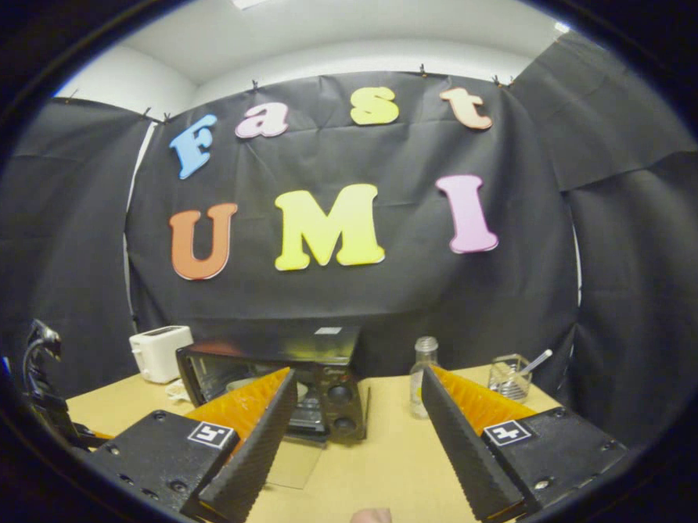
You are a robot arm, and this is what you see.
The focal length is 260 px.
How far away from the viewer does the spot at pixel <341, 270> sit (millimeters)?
Roughly 811mm.
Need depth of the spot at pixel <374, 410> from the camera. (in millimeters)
Roughly 449mm.
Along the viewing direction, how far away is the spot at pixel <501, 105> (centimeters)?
Roughly 78.0cm.
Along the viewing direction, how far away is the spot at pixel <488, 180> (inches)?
Roughly 30.7in.
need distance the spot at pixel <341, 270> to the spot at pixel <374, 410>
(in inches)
Roughly 19.4in.
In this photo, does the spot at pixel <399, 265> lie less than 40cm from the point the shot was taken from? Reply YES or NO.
NO.
